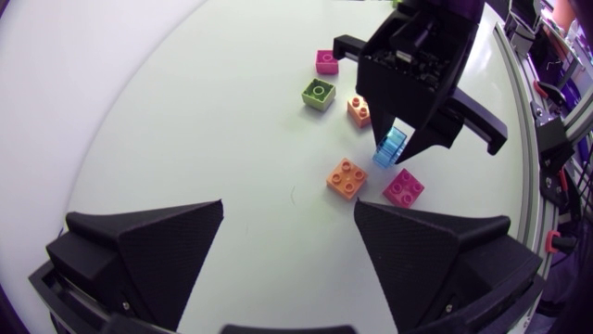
<question>What's the camera's distance to the blue brick @ (391,147)?</question>
<answer>approx. 0.184 m</answer>
<question>What's the camera's distance to the spot at pixel (255,47)?</question>
<answer>approx. 0.350 m</answer>
<question>What's the camera's distance to the spot at pixel (296,250)?</question>
<answer>approx. 0.200 m</answer>
<question>What's the camera's distance to the spot at pixel (259,231)?</question>
<answer>approx. 0.216 m</answer>
<question>What's the camera's distance to the spot at pixel (287,309)?</question>
<answer>approx. 0.173 m</answer>
<question>What's the camera's distance to the spot at pixel (181,112)?</question>
<answer>approx. 0.323 m</answer>
